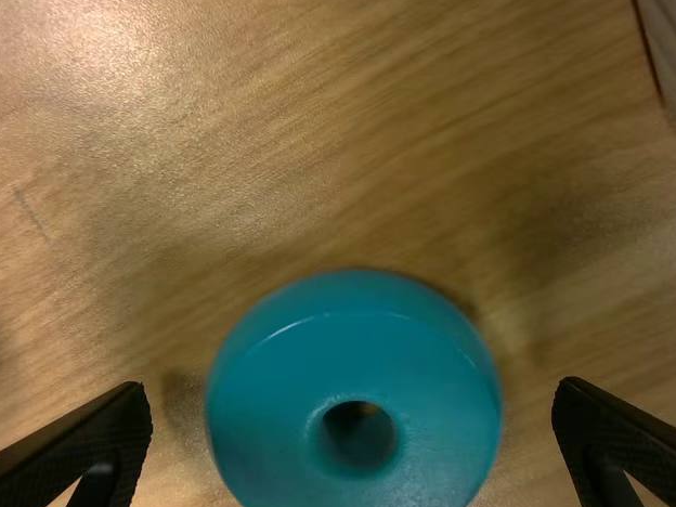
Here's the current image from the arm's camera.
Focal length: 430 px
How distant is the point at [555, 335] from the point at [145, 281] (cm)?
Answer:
About 9.5cm
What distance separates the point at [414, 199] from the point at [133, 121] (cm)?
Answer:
About 6.0cm
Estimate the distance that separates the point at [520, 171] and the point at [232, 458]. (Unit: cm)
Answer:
About 8.4cm
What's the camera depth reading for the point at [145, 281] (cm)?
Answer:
About 9.5cm
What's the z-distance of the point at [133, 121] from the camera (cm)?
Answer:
About 8.7cm
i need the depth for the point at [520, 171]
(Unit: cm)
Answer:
About 8.9cm
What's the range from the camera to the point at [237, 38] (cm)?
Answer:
About 8.3cm
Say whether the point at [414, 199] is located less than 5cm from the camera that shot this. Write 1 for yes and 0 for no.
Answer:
0
